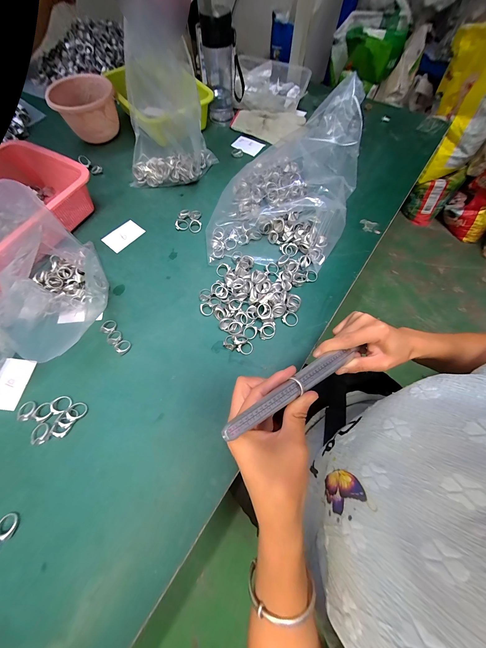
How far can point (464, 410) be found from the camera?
0.617 feet

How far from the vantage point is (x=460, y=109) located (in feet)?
3.591

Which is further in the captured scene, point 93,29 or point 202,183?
point 93,29

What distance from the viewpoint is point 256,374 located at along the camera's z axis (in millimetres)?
351

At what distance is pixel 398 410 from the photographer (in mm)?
220

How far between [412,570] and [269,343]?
0.874 feet

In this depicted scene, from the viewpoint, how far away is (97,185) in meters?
0.538

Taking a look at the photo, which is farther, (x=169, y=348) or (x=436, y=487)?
(x=169, y=348)

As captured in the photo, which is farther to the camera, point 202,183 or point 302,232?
point 202,183

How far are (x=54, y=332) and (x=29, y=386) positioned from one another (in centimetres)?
9.1

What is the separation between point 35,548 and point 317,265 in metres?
0.573

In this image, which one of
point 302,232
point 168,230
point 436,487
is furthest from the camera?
point 168,230

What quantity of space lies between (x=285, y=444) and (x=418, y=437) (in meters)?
0.121

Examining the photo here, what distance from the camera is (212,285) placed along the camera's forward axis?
40.5 centimetres

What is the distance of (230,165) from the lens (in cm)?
57.7

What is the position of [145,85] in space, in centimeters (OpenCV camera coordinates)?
(-16.8, -41.3, 39.2)

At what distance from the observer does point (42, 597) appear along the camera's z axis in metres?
0.258

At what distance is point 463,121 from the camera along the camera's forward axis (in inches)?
46.12

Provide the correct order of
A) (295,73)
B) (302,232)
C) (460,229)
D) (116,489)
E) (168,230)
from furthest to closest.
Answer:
(460,229) → (295,73) → (168,230) → (302,232) → (116,489)

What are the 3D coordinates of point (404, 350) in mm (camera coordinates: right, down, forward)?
(191, 31, 268)

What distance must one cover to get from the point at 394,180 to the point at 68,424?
2.632 ft

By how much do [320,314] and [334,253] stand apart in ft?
0.451

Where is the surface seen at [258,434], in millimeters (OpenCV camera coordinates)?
(12, 89, 182)
